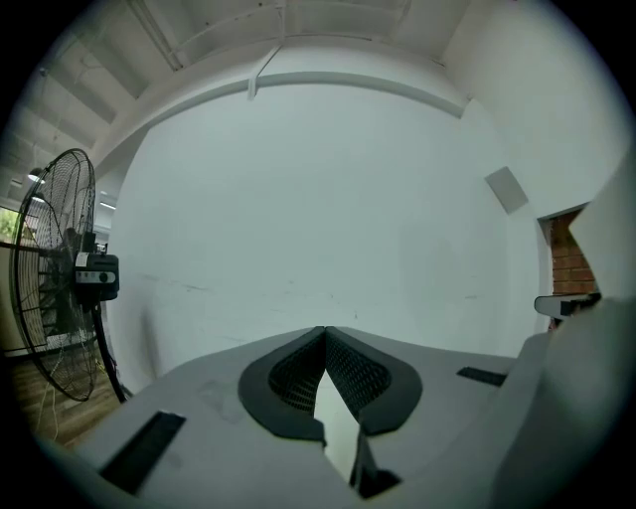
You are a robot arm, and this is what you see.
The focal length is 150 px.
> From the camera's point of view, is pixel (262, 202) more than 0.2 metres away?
Yes.
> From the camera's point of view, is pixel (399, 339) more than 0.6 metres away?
No.
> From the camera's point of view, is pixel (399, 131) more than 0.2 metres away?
Yes.
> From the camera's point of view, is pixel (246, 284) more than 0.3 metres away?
Yes.
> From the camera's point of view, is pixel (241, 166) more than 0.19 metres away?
Yes.
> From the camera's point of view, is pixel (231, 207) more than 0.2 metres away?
Yes.
